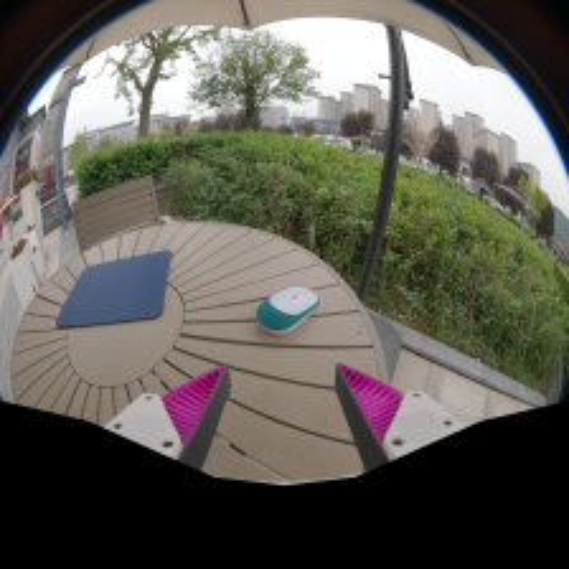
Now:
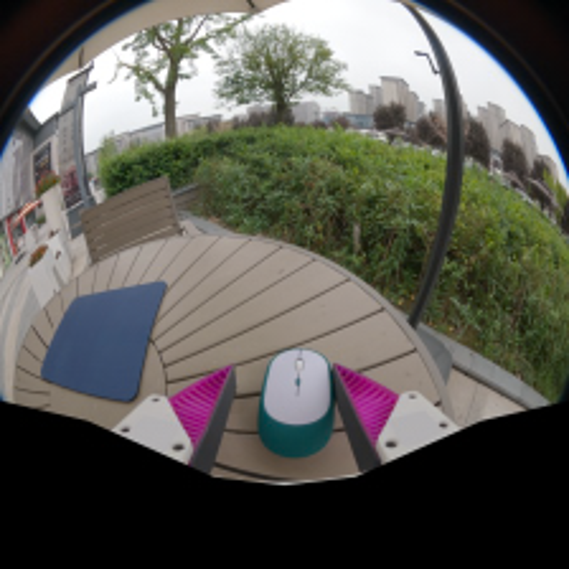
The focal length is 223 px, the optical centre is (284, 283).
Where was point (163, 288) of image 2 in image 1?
[170, 254]
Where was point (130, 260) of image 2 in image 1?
[133, 239]
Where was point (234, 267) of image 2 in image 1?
[220, 242]
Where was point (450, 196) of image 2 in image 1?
[384, 197]
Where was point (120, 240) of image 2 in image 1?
[107, 230]
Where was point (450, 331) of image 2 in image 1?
[400, 318]
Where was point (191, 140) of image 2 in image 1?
[162, 142]
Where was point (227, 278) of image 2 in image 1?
[216, 248]
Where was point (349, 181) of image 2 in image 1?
[307, 186]
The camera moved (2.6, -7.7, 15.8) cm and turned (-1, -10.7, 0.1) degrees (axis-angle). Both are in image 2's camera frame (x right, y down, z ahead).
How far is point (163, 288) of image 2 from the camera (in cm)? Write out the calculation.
Match in image 1: (170, 254)
Lens distortion: too large to triangulate
Depth ≈ 30.8 cm
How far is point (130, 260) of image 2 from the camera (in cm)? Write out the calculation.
Match in image 1: (133, 239)
Lens distortion: too large to triangulate
Depth ≈ 39.9 cm
